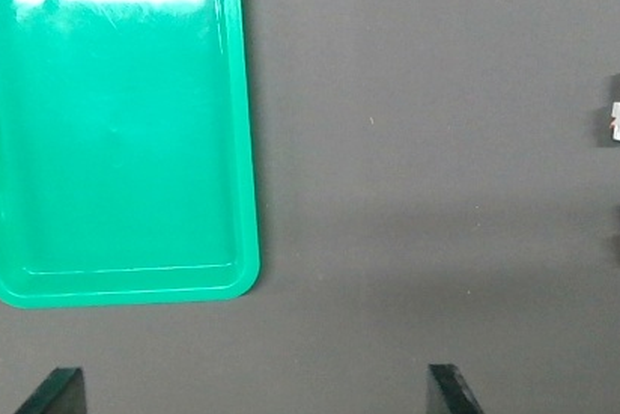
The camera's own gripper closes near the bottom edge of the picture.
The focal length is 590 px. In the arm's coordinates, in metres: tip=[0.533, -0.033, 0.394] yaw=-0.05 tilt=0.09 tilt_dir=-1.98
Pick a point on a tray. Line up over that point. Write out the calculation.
Tray: at (101, 118)
Going straight down, the gripper lands at: (297, 178)
Error right in the picture ≈ -0.182 m
Error up in the picture ≈ 0.061 m
Picture right, in the arm's axes = (cos(yaw), sin(yaw)) = (cos(-0.05), sin(-0.05)) = (0.999, -0.050)
Picture up, in the arm's axes = (-sin(yaw), cos(yaw)) = (0.050, 0.999)
Move = error right × picture right + error up × picture up = -0.182 × (0.999, -0.050) + 0.061 × (0.050, 0.999) = (-0.179, 0.070) m
New position = tip + move = (0.533, -0.033) + (-0.179, 0.070) = (0.354, 0.037) m
Length of the move = √((-0.179)² + 0.070²) = 0.192 m
Lined up before the move (within 0.02 m)? 0.192 ≥ 0.02, so no
